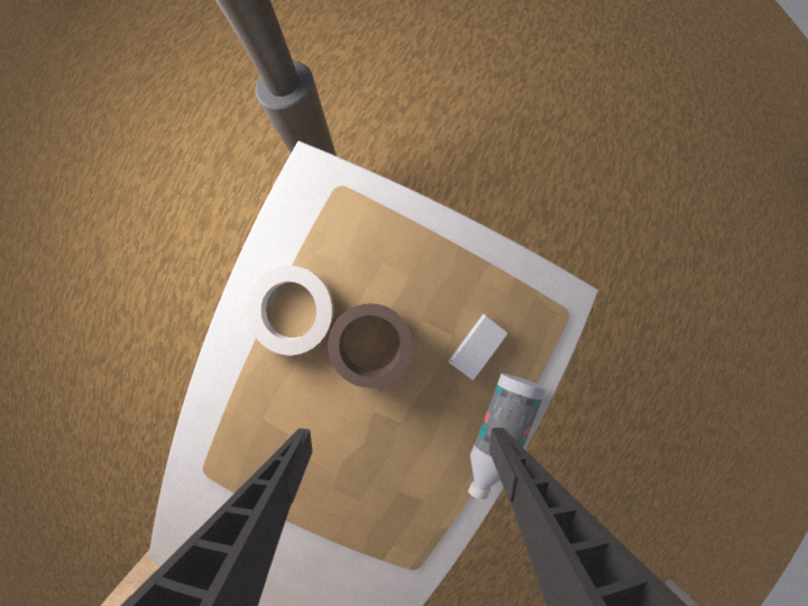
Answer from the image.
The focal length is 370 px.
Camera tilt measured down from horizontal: 86 degrees
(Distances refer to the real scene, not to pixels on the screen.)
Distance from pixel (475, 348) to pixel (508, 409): 9.3cm
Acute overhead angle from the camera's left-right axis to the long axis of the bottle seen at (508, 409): 71 degrees
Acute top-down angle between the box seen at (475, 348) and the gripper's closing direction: 53 degrees
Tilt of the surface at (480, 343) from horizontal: 0 degrees
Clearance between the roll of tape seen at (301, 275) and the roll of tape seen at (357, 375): 0.6cm
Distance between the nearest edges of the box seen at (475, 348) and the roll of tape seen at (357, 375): 5.6cm
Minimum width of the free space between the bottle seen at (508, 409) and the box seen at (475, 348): 2.5cm
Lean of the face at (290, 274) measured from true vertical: 90 degrees
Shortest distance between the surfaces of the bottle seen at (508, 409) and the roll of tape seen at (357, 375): 12.5cm
